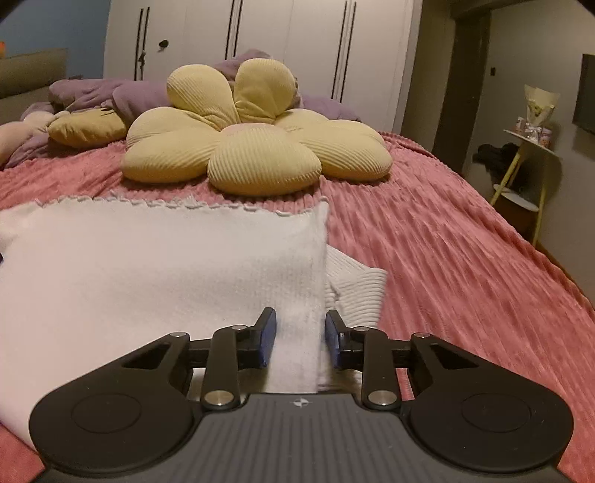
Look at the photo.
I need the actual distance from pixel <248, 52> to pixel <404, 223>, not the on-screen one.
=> 59.9 centimeters
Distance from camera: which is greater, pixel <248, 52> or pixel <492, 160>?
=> pixel <492, 160>
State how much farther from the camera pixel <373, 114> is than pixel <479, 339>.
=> 158.6 centimeters
